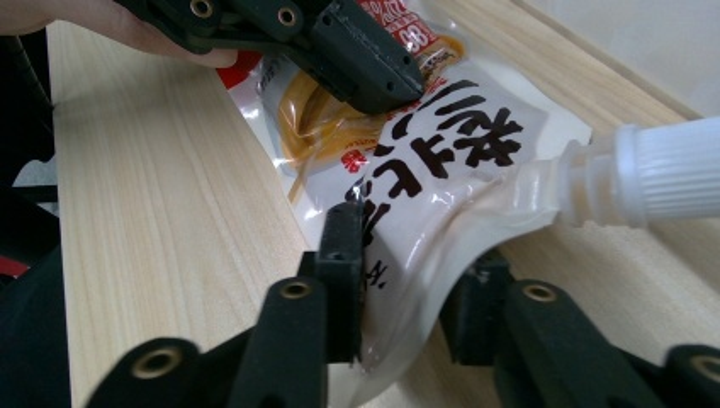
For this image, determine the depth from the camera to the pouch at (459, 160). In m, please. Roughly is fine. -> Depth: 0.08 m.
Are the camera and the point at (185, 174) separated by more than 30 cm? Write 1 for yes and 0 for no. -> 0
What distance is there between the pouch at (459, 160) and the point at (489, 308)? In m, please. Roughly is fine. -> 0.03 m or so.
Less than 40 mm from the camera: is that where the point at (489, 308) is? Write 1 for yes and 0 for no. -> 0
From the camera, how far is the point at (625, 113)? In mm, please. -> The point at (625, 113) sits about 109 mm away.
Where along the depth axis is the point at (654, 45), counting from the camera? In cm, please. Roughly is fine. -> The depth is 9 cm.
